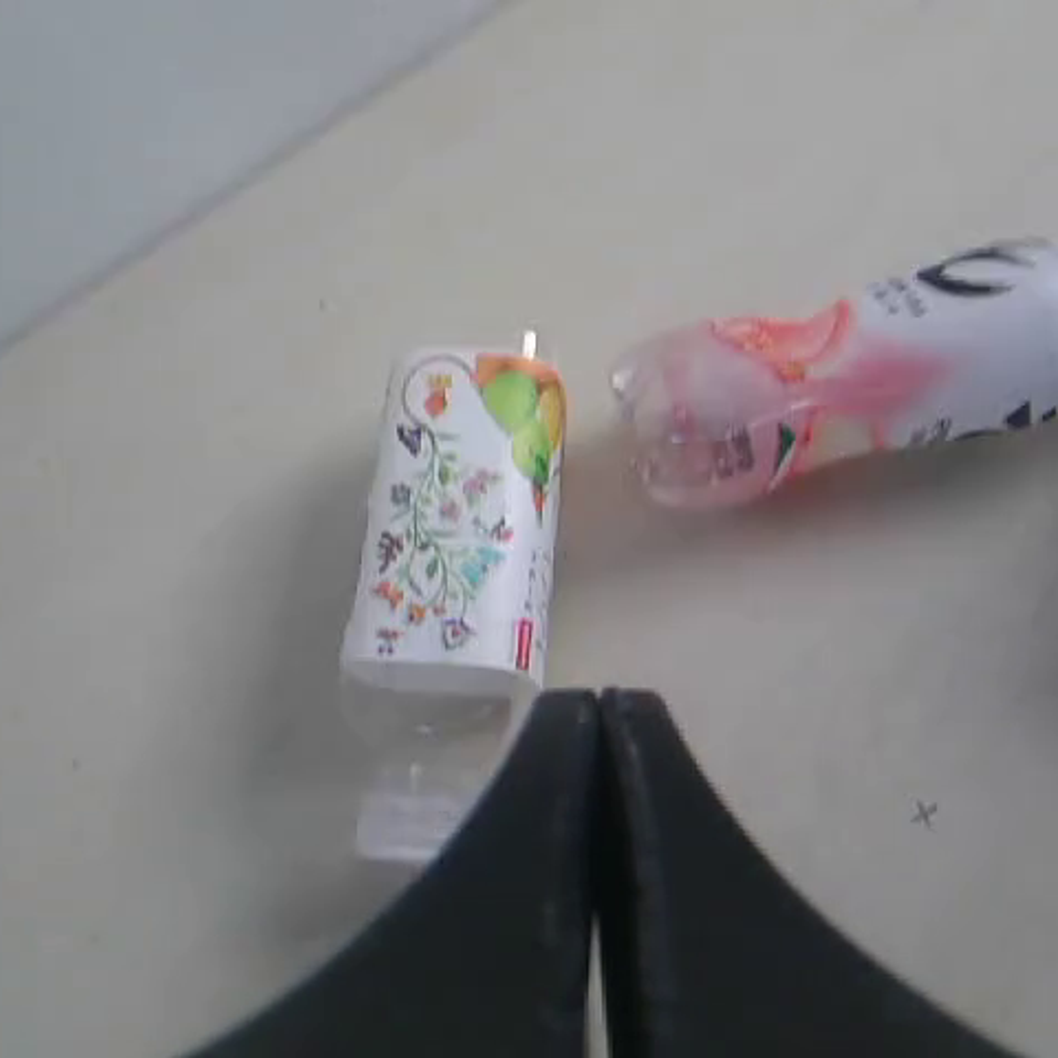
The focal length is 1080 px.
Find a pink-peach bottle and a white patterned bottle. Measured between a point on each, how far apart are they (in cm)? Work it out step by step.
Pink-peach bottle: at (889, 375), depth ≈ 35.7 cm
White patterned bottle: at (457, 547), depth ≈ 34.1 cm
Difference across the image ≈ 15.1 cm
Depth difference = 35.7 - 34.1 = 1.6 cm
Distance = sqrt(difference across the image^2 + depth difference^2) = sqrt(15.1^2 + 1.6^2) = 15.2 cm
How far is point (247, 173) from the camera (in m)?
0.488
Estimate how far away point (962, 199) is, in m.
0.449
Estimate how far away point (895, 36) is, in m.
0.485
